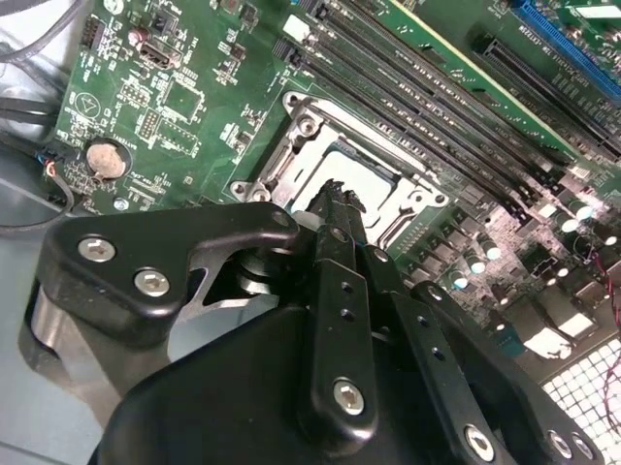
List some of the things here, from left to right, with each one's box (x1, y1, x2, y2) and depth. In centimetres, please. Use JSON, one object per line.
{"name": "black cable", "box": [0, 0, 89, 63], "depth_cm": 13.4}
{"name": "black cable", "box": [0, 164, 75, 235], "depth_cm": 19.3}
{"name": "black cable", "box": [0, 108, 57, 126], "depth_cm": 20.3}
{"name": "black cable", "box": [0, 43, 64, 101], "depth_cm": 19.6}
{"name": "black cable", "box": [0, 97, 58, 114], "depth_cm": 20.3}
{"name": "red wire", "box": [44, 160, 56, 177], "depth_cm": 18.7}
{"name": "green motherboard", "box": [55, 0, 621, 307], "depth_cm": 18.9}
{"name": "red wire", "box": [595, 253, 621, 436], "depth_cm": 19.8}

